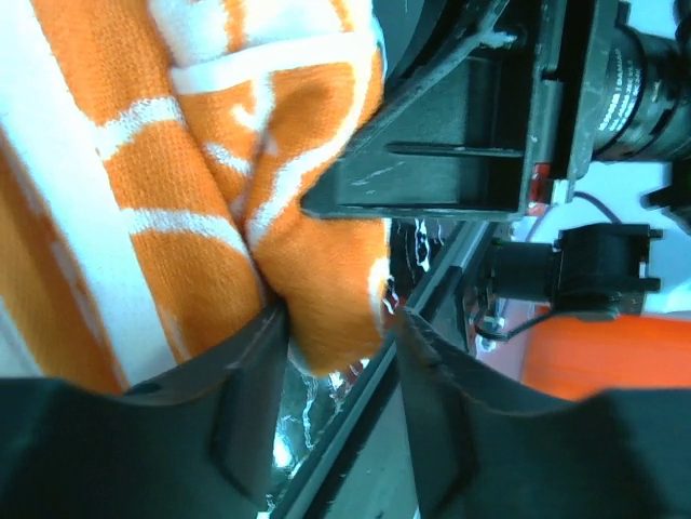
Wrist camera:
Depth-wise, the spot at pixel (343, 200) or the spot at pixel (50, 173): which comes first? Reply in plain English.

It's the spot at pixel (50, 173).

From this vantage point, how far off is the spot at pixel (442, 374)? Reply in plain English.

Roughly 8.7 cm from the viewpoint.

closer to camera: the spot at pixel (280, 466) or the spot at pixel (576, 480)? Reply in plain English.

Looks like the spot at pixel (576, 480).

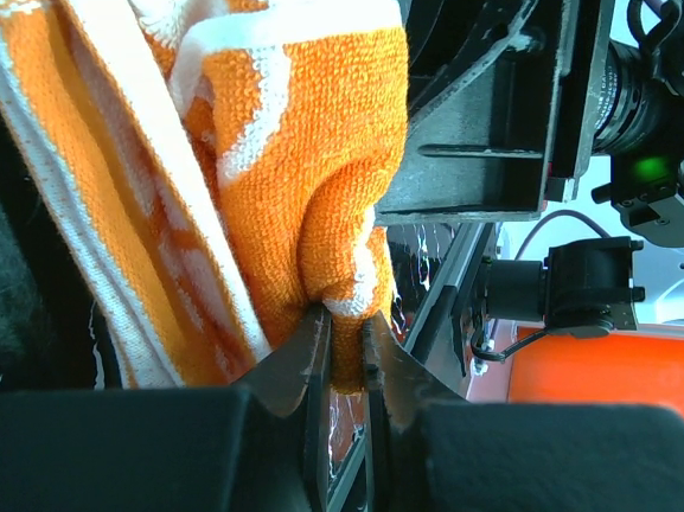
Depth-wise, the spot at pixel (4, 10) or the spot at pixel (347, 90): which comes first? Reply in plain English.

It's the spot at pixel (4, 10).

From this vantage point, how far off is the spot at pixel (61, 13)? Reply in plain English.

Roughly 8.5 cm from the viewpoint.

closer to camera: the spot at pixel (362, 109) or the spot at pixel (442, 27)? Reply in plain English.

Looks like the spot at pixel (362, 109).

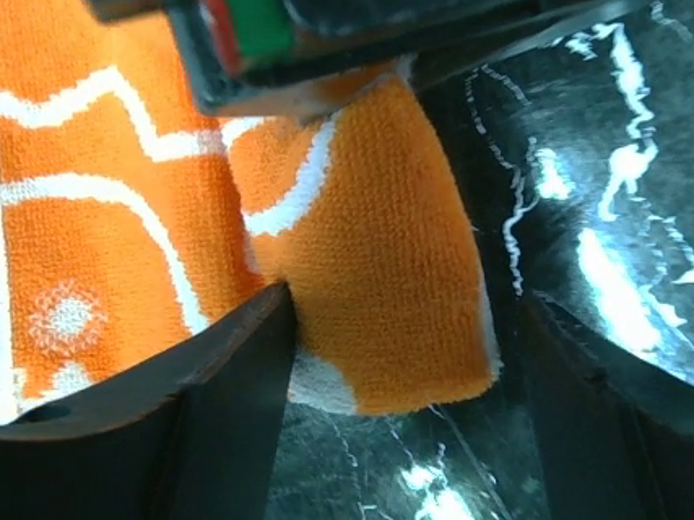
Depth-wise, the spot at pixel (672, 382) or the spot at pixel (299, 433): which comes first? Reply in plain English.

It's the spot at pixel (672, 382).

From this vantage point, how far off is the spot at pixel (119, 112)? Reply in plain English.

Roughly 16.5 cm from the viewpoint.

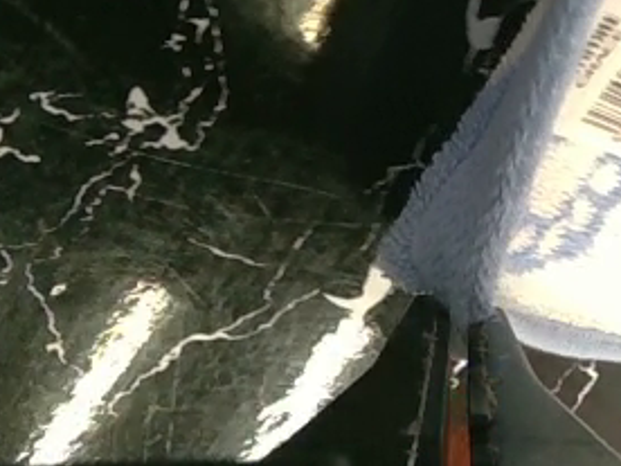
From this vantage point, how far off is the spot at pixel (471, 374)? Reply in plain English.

Roughly 10.5 cm from the viewpoint.

